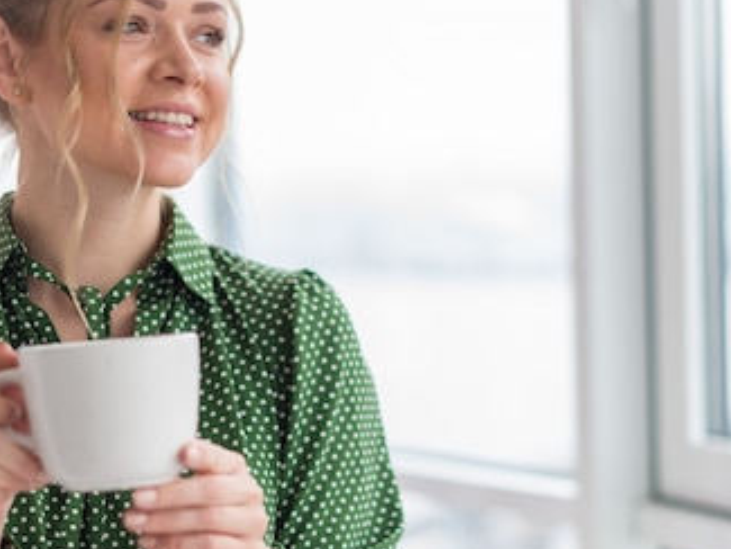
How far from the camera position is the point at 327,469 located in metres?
1.11

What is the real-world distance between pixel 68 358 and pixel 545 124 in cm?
110

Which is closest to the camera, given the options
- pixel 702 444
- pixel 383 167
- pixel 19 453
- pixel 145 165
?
pixel 19 453

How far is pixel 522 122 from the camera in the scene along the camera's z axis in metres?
1.86

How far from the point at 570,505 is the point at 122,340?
1.00 metres

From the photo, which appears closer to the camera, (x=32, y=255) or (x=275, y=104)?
(x=32, y=255)

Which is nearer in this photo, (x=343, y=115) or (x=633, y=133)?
(x=633, y=133)

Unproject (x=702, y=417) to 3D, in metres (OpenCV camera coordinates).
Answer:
(0.36, 0.15, 1.67)

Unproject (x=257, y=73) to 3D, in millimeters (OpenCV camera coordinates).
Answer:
(-160, -298, 2316)

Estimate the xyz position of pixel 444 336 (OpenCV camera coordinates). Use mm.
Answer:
(102, 80, 2026)

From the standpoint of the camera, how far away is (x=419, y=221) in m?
2.05

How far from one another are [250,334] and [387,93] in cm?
98

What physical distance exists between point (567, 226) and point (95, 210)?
83 centimetres

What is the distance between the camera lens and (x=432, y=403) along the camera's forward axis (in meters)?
2.06

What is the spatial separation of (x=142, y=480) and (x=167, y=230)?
33 cm

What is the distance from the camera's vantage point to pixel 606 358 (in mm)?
1681

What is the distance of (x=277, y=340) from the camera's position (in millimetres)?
1148

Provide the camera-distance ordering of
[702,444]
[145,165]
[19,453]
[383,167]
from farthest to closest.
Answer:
[383,167] → [702,444] → [145,165] → [19,453]

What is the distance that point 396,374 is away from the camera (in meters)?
2.11

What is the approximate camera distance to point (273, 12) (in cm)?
229

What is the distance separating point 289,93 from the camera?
2265 millimetres

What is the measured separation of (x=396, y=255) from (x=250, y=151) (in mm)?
360

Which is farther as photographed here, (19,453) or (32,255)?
(32,255)
